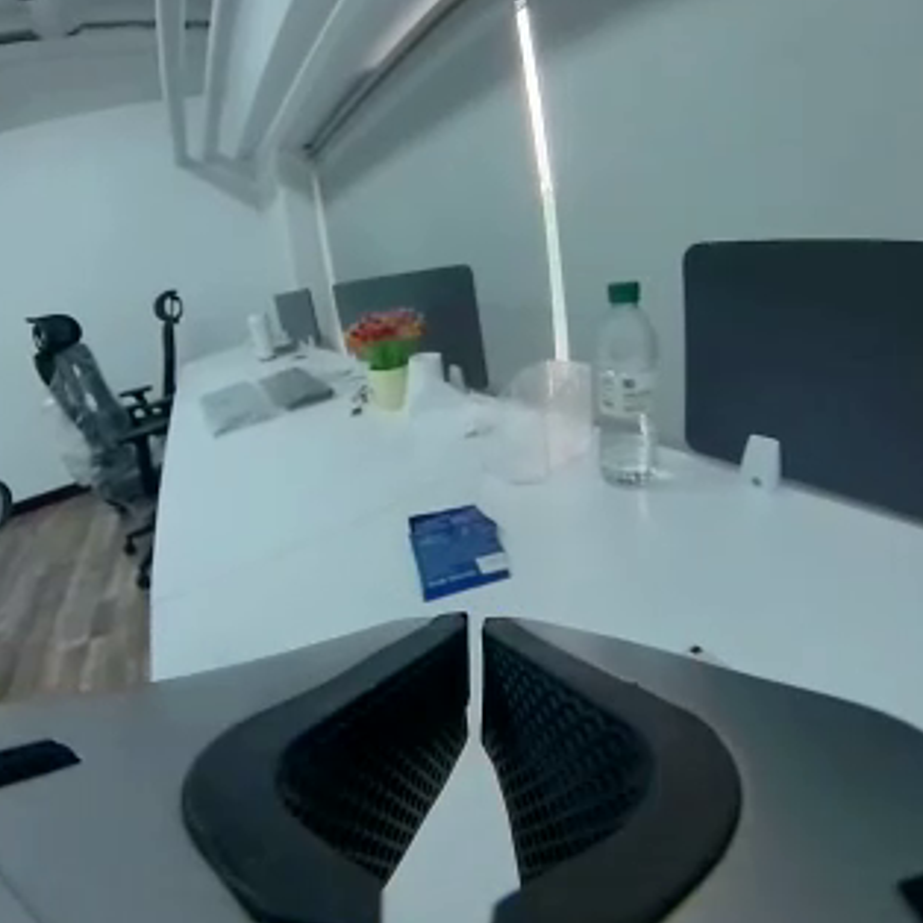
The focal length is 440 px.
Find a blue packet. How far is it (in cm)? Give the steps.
Position in the image: (460, 551)
Edges: (416, 560), (501, 539)
Size in the image = √((501 − 416)² + (560 − 539)²) = 88 px
Physical size ≈ 8.3 cm
Distance from the camera = focal length × physical size ÷ size in the image = 440 × 8.3 ÷ 88 = 41.5 cm
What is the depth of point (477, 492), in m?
0.517
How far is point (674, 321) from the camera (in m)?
0.780
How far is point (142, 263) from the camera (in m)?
2.443
